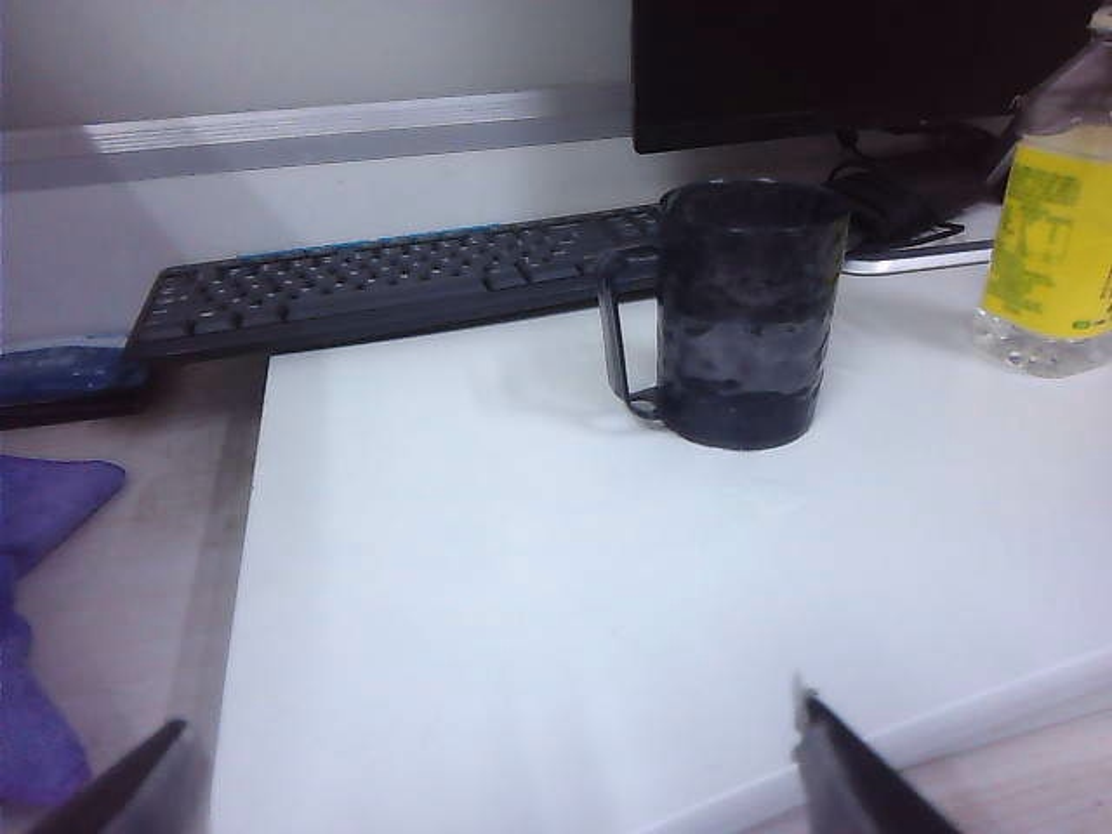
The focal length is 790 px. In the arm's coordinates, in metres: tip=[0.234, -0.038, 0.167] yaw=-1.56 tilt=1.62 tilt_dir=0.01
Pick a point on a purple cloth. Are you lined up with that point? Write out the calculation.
Purple cloth: at (39, 508)
Going straight down, the gripper lands: below the picture
Gap right in the picture ≈ -0.258 m
Gap up in the picture ≈ 0.259 m
Picture right, in the arm's axes = (cos(yaw), sin(yaw)) = (cos(-1.56), sin(-1.56)) = (0.011, -1.000)
Picture up, in the arm's axes = (-sin(yaw), cos(yaw)) = (1.000, 0.011)
Move = gap right × picture right + gap up × picture up = -0.258 × (0.011, -1.000) + 0.259 × (1.000, 0.011) = (0.256, 0.261) m
Goal = tip + move = (0.234, -0.038) + (0.256, 0.261) = (0.490, 0.223) m
Length of the move = √(0.256² + 0.261²) = 0.366 m
Lined up (within 0.02 m)? 0.366 ≥ 0.02, so no
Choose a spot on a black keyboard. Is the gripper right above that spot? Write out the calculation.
Black keyboard: at (402, 280)
Going straight down, the gripper lands: below the picture
Gap right in the picture ≈ -0.098 m
Gap up in the picture ≈ 0.395 m
Picture right, in the arm's axes = (cos(yaw), sin(yaw)) = (cos(-1.56), sin(-1.56)) = (0.011, -1.000)
Picture up, in the arm's axes = (-sin(yaw), cos(yaw)) = (1.000, 0.011)
Move = gap right × picture right + gap up × picture up = -0.098 × (0.011, -1.000) + 0.395 × (1.000, 0.011) = (0.394, 0.102) m
Goal = tip + move = (0.234, -0.038) + (0.394, 0.102) = (0.628, 0.064) m
Length of the move = √(0.394² + 0.102²) = 0.407 m
Lined up (within 0.02 m)? 0.407 ≥ 0.02, so no
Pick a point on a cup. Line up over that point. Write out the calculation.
Cup: at (751, 313)
Going straight down, the gripper lands: below the picture
Gap right in the picture ≈ 0.078 m
Gap up in the picture ≈ 0.230 m
Picture right, in the arm's axes = (cos(yaw), sin(yaw)) = (cos(-1.56), sin(-1.56)) = (0.011, -1.000)
Picture up, in the arm's axes = (-sin(yaw), cos(yaw)) = (1.000, 0.011)
Move = gap right × picture right + gap up × picture up = 0.078 × (0.011, -1.000) + 0.230 × (1.000, 0.011) = (0.231, -0.075) m
Goal = tip + move = (0.234, -0.038) + (0.231, -0.075) = (0.465, -0.113) m
Length of the move = √(0.231² + (-0.075)²) = 0.243 m
Lined up before moving (within 0.02 m)? 0.243 ≥ 0.02, so no
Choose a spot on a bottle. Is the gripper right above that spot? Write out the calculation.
Bottle: at (1052, 228)
Going straight down, the gripper lands: below the picture
Gap right in the picture ≈ 0.227 m
Gap up in the picture ≈ 0.298 m
Picture right, in the arm's axes = (cos(yaw), sin(yaw)) = (cos(-1.56), sin(-1.56)) = (0.011, -1.000)
Picture up, in the arm's axes = (-sin(yaw), cos(yaw)) = (1.000, 0.011)
Move = gap right × picture right + gap up × picture up = 0.227 × (0.011, -1.000) + 0.298 × (1.000, 0.011) = (0.300, -0.224) m
Goal = tip + move = (0.234, -0.038) + (0.300, -0.224) = (0.534, -0.262) m
Length of the move = √(0.300² + (-0.224)²) = 0.374 m
Lined up (within 0.02 m)? 0.374 ≥ 0.02, so no
